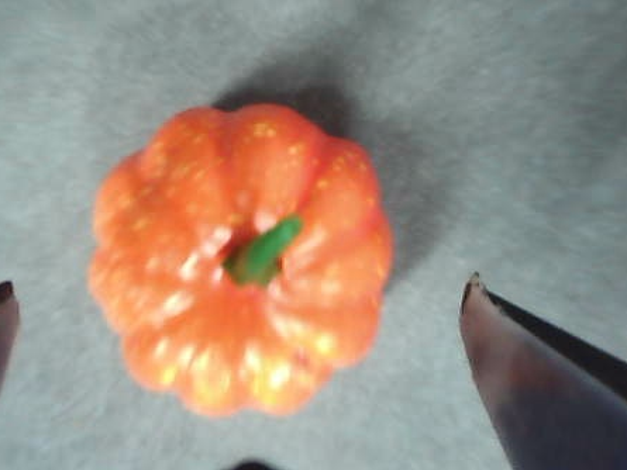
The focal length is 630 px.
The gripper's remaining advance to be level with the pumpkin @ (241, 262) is 0.014 meters.
